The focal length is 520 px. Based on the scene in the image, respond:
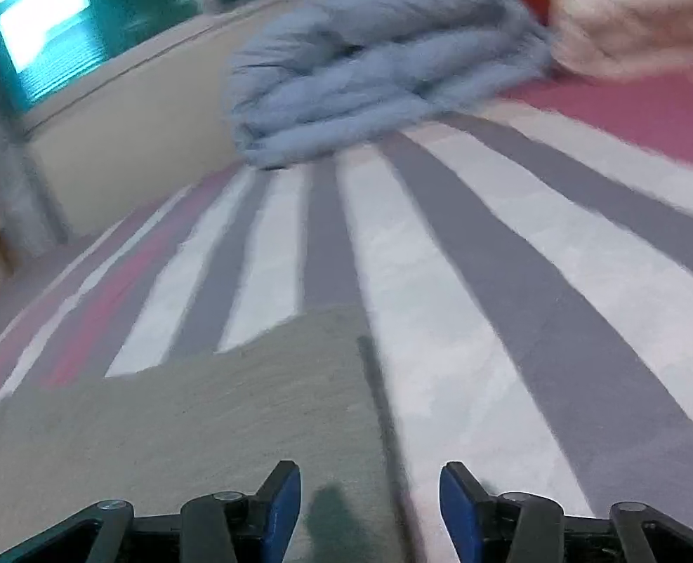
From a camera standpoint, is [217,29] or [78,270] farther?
[217,29]

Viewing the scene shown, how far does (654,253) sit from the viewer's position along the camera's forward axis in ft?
0.769

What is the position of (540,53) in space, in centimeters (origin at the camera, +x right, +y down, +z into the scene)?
(31.8, -39.5, 77.8)

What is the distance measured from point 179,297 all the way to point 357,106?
498 millimetres

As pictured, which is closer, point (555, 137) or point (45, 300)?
point (555, 137)

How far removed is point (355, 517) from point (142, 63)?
1.769 meters

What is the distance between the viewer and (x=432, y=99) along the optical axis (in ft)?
2.606

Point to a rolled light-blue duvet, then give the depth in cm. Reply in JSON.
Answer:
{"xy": [372, 60], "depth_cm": 78.5}

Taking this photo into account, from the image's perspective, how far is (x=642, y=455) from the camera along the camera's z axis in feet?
0.437

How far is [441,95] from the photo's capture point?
0.793 meters

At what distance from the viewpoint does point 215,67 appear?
158.2 centimetres

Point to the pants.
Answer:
(203, 418)

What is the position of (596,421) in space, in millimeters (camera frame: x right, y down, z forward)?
(83, 45, 153)

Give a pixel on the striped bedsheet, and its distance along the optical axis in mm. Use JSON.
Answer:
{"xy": [512, 298], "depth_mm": 243}

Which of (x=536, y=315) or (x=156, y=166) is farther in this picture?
(x=156, y=166)

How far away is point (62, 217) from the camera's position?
165.2cm

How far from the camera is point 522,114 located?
2.022 ft

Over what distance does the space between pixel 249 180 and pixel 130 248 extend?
224mm

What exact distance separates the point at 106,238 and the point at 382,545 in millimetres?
1025

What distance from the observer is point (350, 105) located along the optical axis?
2.619ft
